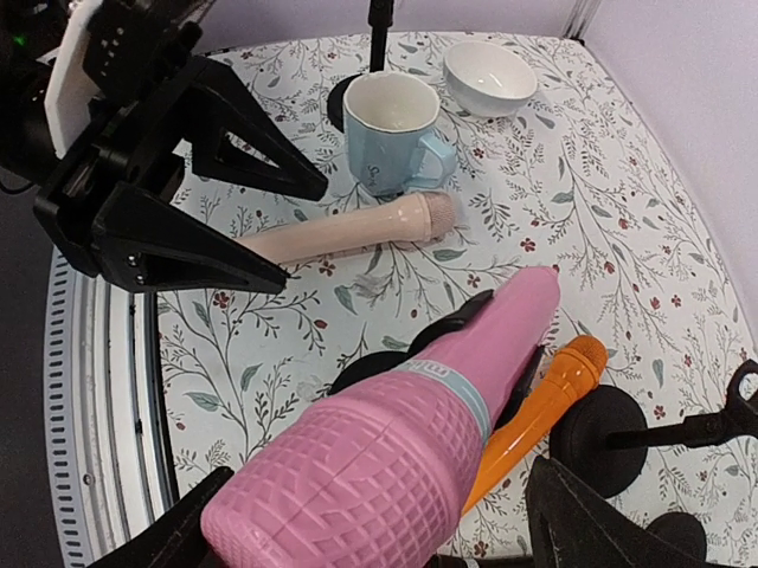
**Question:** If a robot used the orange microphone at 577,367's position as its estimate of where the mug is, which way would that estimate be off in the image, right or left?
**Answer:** right

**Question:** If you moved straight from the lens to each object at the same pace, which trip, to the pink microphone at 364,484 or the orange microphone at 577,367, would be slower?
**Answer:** the orange microphone

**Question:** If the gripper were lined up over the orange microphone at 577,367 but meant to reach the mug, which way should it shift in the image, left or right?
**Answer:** left

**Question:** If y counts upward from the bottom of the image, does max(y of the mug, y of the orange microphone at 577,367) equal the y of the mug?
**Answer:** yes

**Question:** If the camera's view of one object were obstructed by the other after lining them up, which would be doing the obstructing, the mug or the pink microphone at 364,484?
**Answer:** the pink microphone

